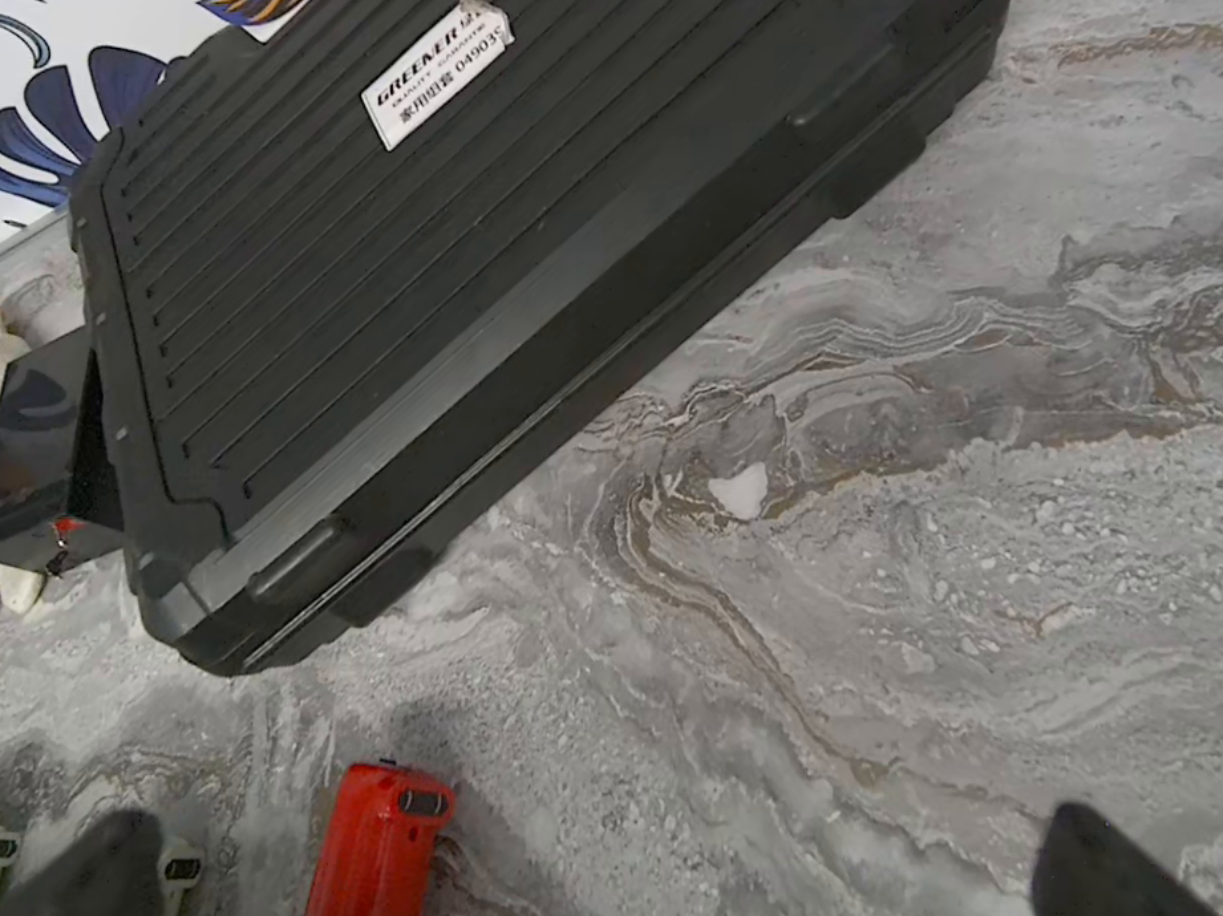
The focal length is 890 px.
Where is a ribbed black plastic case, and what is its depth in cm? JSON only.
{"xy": [367, 317], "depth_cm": 31.7}
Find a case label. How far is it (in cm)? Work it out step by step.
Position in the image: (454, 52)
Endpoints: (376, 127), (499, 8)
Apparent size = √((499 − 376)² + (127 − 8)²) = 171 px
Physical size ≈ 6.6 cm
Depth = focal length × physical size ÷ apparent size = 890 × 6.6 ÷ 171 = 34.4 cm
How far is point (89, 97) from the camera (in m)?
0.582
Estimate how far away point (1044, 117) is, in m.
0.315
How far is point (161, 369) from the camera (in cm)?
35.9
